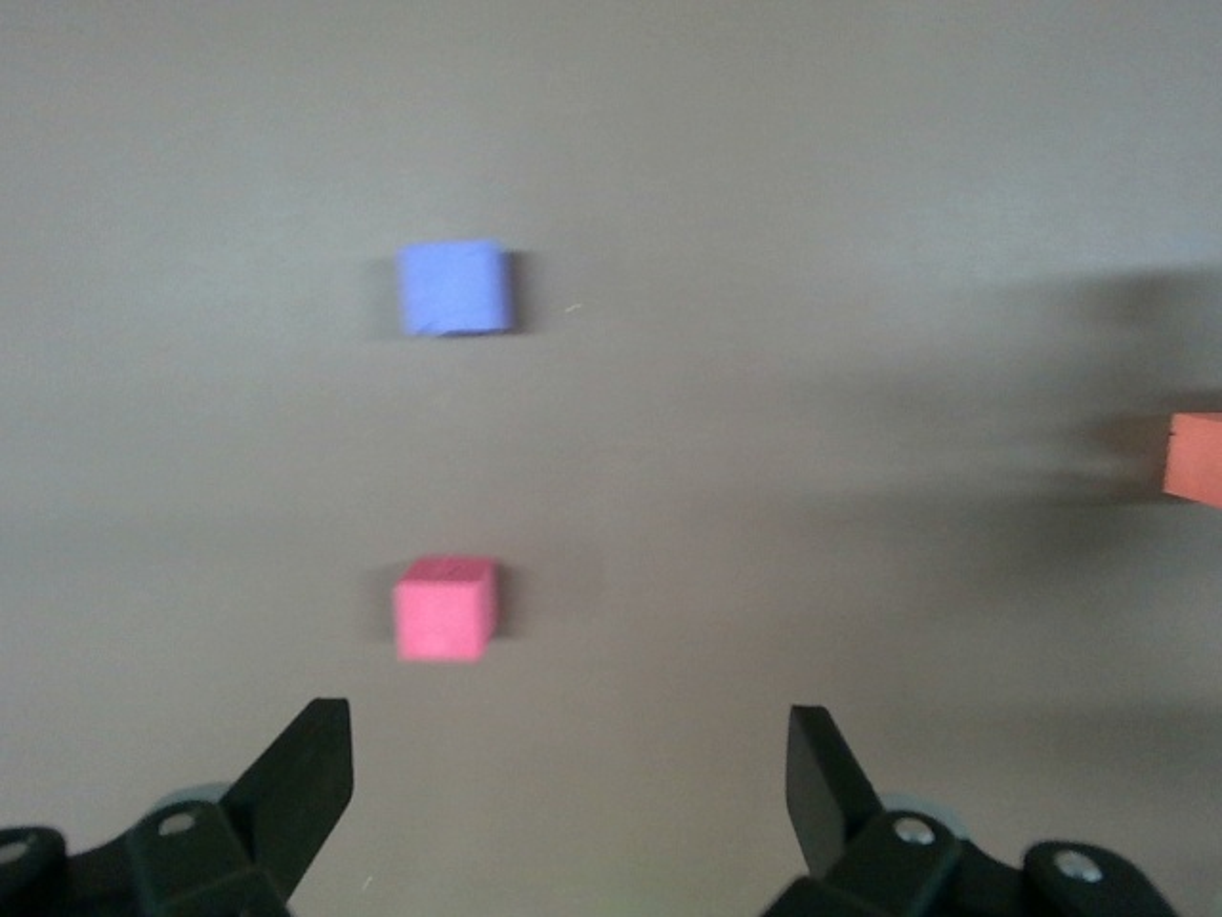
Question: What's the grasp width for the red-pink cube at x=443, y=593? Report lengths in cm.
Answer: Roughly 7.6cm.

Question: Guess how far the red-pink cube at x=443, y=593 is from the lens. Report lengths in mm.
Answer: Its depth is about 538mm.

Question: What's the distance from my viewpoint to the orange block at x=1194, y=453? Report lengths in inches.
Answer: Maybe 21.7in.

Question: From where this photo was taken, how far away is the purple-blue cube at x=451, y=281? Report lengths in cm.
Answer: I'd estimate 49.4cm.

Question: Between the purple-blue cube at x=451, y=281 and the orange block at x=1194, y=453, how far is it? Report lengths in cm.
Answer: I get 56.0cm.

